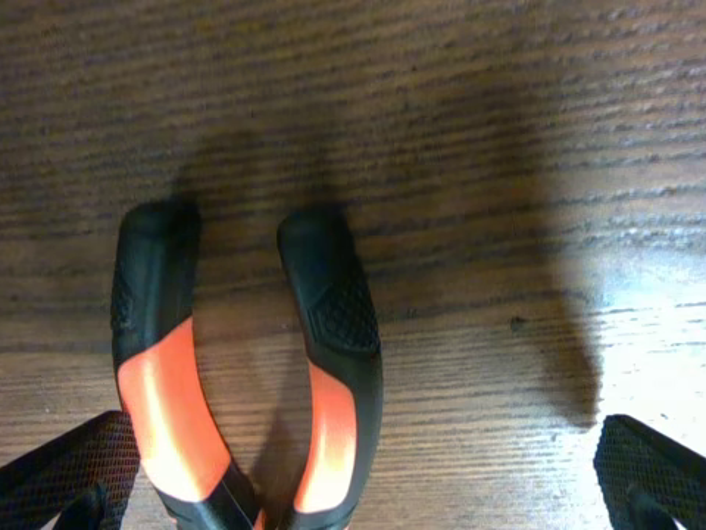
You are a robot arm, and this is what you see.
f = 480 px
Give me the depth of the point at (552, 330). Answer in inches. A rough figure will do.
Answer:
Around 4 in.
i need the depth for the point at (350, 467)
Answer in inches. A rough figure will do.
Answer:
Around 4 in.
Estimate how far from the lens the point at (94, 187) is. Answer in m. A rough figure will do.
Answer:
Around 0.10 m.
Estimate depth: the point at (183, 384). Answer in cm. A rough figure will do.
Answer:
Around 10 cm.
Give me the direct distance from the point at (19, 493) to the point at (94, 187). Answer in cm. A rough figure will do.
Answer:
Around 6 cm.
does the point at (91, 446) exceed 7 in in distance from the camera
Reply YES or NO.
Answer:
NO.
